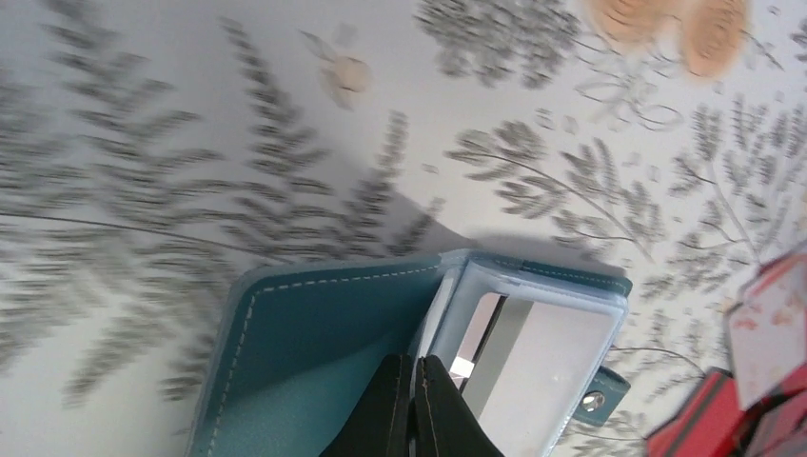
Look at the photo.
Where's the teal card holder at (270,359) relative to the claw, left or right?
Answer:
left
